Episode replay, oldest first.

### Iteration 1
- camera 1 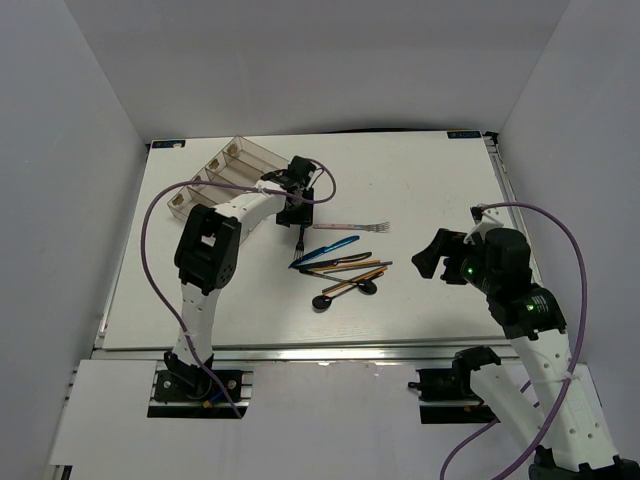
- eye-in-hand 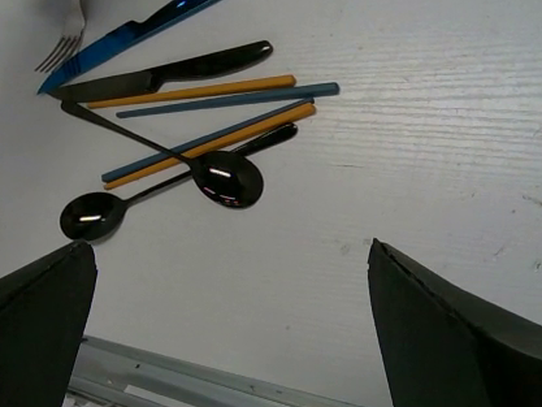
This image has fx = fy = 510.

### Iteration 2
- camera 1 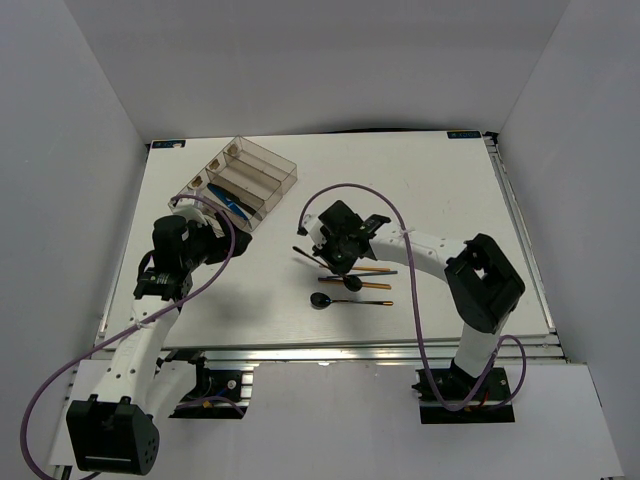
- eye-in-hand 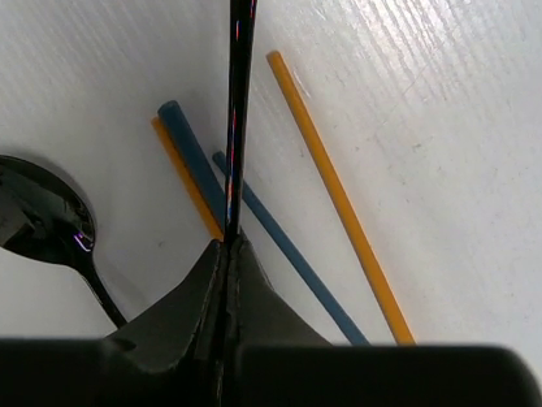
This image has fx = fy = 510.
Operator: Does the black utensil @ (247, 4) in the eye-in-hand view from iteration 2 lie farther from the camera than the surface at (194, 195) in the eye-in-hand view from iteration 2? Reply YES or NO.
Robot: NO.
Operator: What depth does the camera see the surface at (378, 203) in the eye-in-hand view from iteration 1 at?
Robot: 0.336 meters.
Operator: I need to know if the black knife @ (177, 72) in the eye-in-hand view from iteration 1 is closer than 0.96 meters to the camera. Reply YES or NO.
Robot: YES.
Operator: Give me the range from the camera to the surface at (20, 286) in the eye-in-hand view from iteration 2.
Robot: 0.198 meters.
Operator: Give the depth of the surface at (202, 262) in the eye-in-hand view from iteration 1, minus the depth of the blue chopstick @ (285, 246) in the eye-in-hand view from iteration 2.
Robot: 0.193 meters.
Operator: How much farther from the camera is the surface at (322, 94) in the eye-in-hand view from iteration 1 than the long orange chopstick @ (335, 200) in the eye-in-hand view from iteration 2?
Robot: 0.168 meters.
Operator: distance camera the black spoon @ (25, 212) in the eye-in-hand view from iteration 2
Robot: 0.167 meters.
